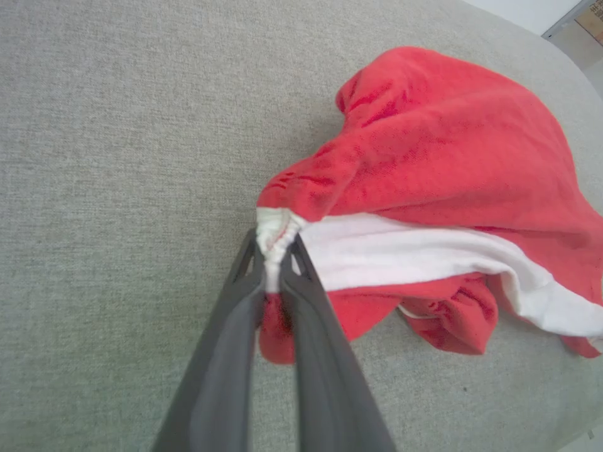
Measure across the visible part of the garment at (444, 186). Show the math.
True size ≈ 14.6 cm
Edges: (439, 349), (448, 56)
Apparent size = √((448 - 439)² + (349 - 56)²) = 293 px
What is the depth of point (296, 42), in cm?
20.2
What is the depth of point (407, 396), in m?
0.150
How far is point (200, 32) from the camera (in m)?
0.177
